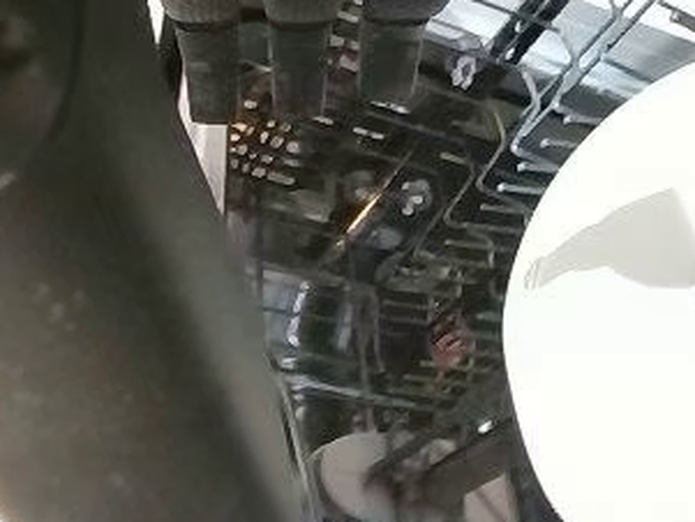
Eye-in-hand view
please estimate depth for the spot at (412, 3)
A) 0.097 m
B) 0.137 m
B) 0.137 m
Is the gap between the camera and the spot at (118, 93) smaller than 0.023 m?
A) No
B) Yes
A) No
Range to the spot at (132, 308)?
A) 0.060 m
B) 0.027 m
A) 0.060 m
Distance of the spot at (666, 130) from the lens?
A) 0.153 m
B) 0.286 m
B) 0.286 m
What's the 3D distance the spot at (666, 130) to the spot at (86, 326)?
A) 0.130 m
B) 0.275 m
B) 0.275 m
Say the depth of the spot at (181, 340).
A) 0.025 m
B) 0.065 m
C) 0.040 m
B) 0.065 m
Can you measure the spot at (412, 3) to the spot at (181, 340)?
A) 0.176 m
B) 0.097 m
B) 0.097 m
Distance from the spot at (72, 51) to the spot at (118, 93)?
0.006 m.
